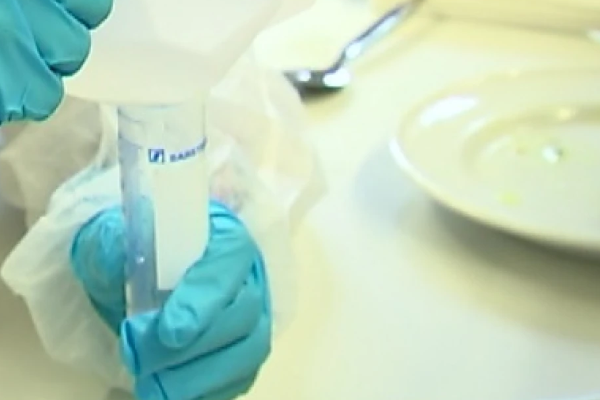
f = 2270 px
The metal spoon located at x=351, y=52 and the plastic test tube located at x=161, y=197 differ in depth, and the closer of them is the plastic test tube.
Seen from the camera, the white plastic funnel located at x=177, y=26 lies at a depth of 103.2cm.
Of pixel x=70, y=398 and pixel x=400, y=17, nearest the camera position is pixel x=70, y=398.
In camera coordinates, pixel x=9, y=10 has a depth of 94.9cm.
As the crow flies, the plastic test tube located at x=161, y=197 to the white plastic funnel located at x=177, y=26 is 9.7cm.
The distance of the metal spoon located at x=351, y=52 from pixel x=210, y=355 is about 36.6cm.
